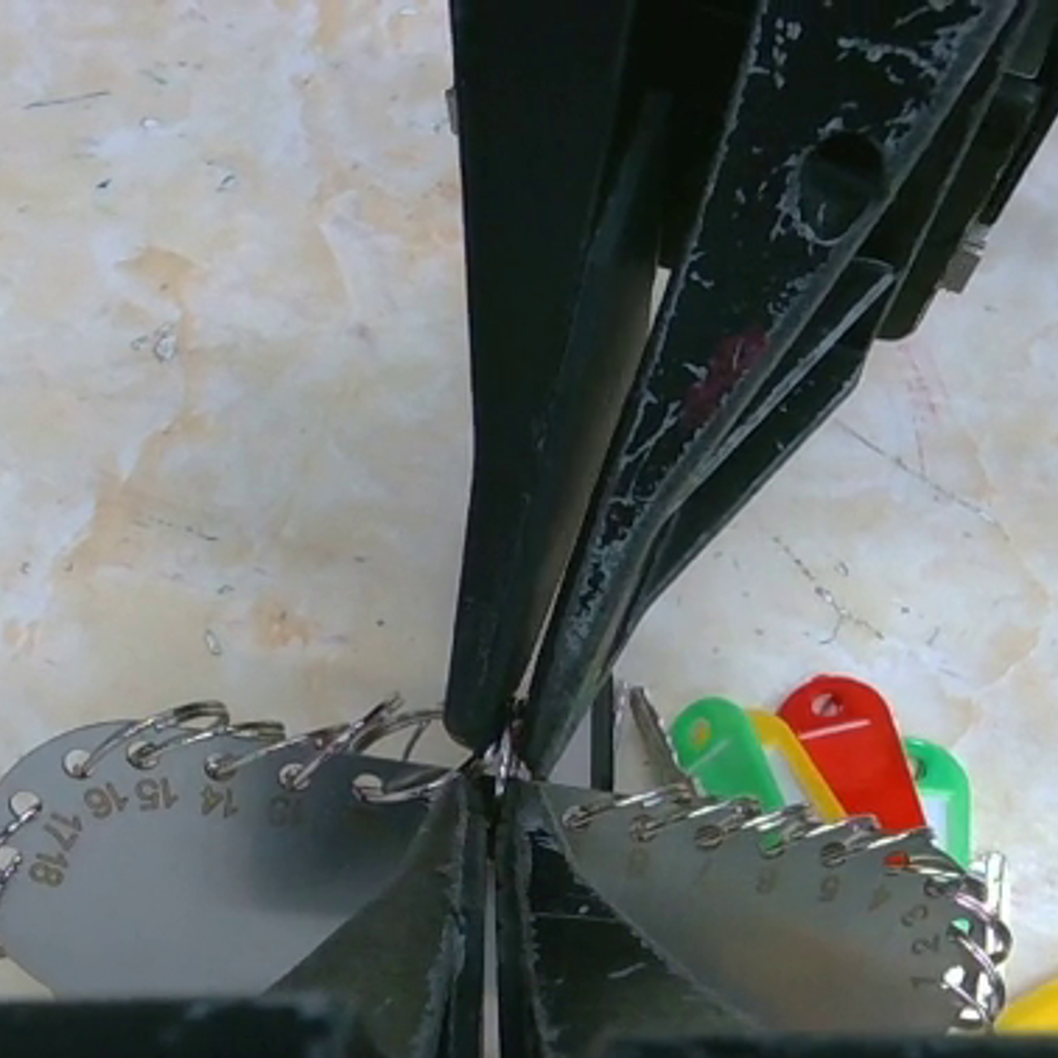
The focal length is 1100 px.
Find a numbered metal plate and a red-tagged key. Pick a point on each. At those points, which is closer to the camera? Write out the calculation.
Numbered metal plate: pixel (160, 880), depth: about 15.1 cm
Red-tagged key: pixel (841, 715), depth: about 21.6 cm
Depths: 15.1 < 21.6
Answer: numbered metal plate
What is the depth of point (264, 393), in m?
0.264
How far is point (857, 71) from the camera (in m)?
0.091
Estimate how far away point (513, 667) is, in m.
0.136
